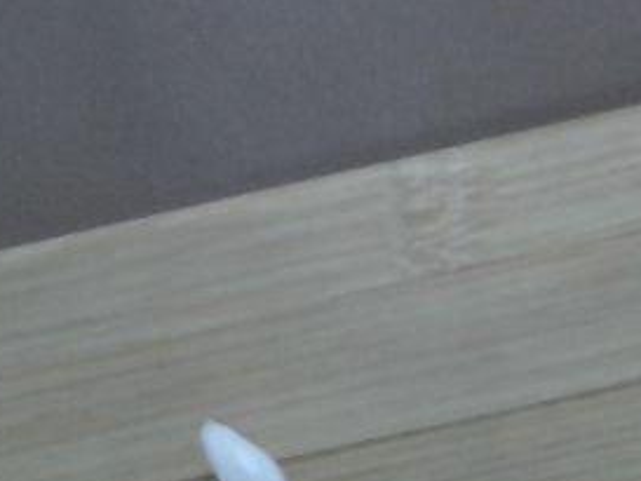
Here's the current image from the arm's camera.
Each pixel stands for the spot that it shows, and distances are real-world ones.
Point [273, 407] lies at a distance from point [351, 385] of about 0.012 meters.
The camera depth at point [520, 217] is 0.173 meters.
The real-world distance between point [428, 120] and point [520, 217] is approximately 0.028 meters.
Point [322, 8] and point [487, 228] sit about 0.051 meters from each other.
Between point [322, 8] and point [273, 407], the one closer to the camera is point [273, 407].
Point [351, 385] is at a depth of 0.168 meters.
